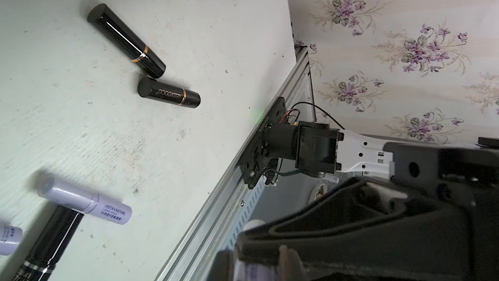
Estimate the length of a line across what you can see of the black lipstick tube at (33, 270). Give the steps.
Physical size ≈ 2.0 cm
Edges: (22, 263), (47, 279)
Size in pixels = √((47 - 22)² + (279 - 263)²) = 30 px
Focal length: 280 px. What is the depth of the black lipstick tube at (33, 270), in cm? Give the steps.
Distance = focal length × physical size / size in pixels = 280 × 2.0 / 30 = 18.7 cm
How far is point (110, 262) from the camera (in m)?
0.264
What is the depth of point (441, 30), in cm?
62.6
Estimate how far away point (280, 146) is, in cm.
51.5
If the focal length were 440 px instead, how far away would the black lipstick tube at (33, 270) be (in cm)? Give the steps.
Distance = focal length × physical size / size in pixels = 440 × 2.0 / 30 = 29.3 cm
